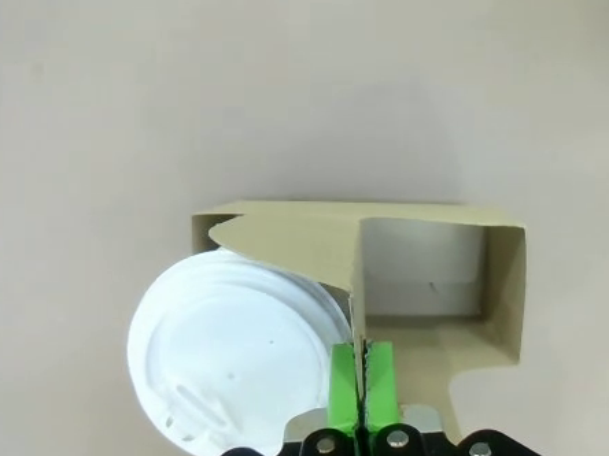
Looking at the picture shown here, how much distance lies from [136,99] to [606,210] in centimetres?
39.8

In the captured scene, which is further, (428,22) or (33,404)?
(33,404)

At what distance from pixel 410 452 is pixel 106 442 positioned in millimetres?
392

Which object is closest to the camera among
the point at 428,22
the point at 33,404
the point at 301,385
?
the point at 301,385

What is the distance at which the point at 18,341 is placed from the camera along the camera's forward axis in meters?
0.39

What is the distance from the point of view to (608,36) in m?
0.35

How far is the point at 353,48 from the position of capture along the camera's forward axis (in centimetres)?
36.4

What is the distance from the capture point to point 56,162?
37.8 centimetres

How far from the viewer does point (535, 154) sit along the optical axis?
36.5 centimetres

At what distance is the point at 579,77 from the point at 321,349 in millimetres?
331

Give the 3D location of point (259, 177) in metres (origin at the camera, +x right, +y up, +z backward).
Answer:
(-0.034, 0.038, -0.374)

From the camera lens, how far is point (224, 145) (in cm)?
37.3

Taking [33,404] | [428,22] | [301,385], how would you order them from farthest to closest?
[33,404]
[428,22]
[301,385]

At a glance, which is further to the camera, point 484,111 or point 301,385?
point 484,111

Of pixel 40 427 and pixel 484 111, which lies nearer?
pixel 484 111

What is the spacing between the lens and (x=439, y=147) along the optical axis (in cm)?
36.8

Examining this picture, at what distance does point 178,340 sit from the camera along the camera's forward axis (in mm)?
191

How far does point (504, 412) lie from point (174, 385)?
1.019 ft

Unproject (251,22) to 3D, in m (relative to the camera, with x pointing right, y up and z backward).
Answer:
(-0.044, 0.160, -0.366)

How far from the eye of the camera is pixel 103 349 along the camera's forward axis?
38.8 centimetres

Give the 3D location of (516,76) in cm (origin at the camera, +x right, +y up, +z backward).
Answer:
(16.7, 12.4, -36.1)

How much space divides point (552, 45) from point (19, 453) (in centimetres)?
61.6

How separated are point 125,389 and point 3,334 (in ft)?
0.43
